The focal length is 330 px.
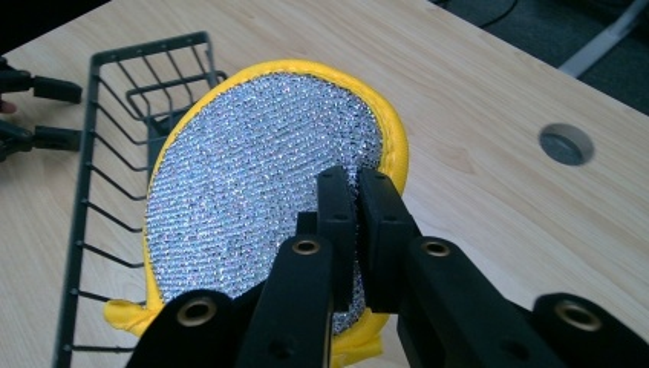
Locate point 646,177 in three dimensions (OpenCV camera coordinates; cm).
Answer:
(28.8, -0.6, 29.5)

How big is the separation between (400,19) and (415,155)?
0.657ft

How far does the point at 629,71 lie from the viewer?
1.18 metres

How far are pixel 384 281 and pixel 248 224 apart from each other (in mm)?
65

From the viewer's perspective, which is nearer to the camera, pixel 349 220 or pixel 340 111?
pixel 349 220

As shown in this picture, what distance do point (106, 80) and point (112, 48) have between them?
5.4 centimetres

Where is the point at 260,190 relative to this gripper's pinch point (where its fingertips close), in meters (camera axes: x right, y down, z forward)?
(-0.034, -0.004, 0.019)

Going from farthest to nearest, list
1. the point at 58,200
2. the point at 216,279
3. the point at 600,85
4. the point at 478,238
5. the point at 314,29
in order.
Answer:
the point at 600,85, the point at 314,29, the point at 58,200, the point at 478,238, the point at 216,279

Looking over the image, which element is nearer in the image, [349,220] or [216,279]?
[349,220]

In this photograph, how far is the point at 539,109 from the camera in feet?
1.10

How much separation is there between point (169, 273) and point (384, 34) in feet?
1.21

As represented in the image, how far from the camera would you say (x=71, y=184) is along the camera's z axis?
321 millimetres

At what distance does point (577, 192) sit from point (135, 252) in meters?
0.39

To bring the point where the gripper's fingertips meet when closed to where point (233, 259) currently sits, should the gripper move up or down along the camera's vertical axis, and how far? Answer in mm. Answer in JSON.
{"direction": "down", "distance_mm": 22}

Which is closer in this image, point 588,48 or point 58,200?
point 58,200

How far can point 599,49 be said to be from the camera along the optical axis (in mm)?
1200

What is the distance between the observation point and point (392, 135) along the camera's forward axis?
125 millimetres

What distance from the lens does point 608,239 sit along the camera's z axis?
10.69 inches

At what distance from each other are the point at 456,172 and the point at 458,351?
0.911 ft

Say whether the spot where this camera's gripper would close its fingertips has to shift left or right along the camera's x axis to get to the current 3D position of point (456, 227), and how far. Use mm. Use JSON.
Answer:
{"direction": "right", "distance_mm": 104}

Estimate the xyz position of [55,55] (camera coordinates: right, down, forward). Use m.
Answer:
(-0.330, -0.157, 0.407)

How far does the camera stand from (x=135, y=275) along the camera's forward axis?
275mm

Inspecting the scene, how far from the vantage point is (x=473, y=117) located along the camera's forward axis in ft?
1.10

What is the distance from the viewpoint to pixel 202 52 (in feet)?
1.31

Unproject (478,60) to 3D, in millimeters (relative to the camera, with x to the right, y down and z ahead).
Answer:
(173, -138, 372)

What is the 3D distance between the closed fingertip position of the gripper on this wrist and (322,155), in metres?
0.02

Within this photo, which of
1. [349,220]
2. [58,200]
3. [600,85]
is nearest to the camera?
[349,220]
